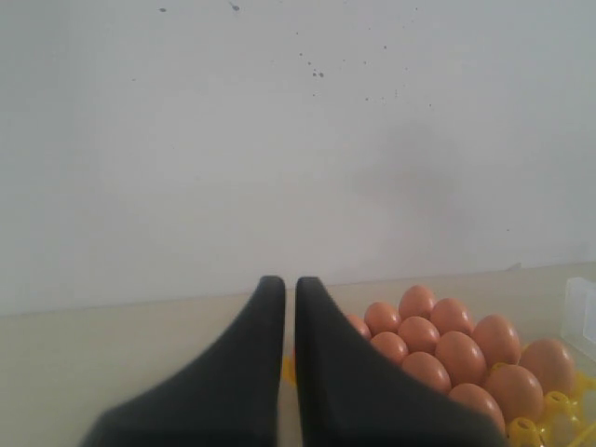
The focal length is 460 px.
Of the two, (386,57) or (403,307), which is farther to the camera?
(386,57)

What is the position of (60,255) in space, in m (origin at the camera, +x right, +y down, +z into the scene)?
(-0.342, 0.077, 0.674)

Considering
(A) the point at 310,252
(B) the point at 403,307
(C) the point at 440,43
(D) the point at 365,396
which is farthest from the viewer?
(A) the point at 310,252

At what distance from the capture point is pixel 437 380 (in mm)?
372

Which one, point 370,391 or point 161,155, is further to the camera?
point 161,155

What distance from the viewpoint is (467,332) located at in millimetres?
453

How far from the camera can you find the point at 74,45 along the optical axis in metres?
0.596

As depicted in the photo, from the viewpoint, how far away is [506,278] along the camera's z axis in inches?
27.25

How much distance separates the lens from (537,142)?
0.666 meters

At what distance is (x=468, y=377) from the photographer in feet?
1.269

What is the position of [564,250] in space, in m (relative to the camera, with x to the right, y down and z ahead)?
(0.418, 0.075, 0.720)

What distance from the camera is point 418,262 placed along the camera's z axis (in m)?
0.714

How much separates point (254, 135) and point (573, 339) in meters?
0.461

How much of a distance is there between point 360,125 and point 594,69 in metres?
0.327

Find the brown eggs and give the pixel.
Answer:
[463,356]

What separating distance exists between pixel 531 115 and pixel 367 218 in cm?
27.1

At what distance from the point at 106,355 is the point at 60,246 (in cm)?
19.4

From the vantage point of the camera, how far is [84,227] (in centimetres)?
66.3

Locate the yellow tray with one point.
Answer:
[559,410]
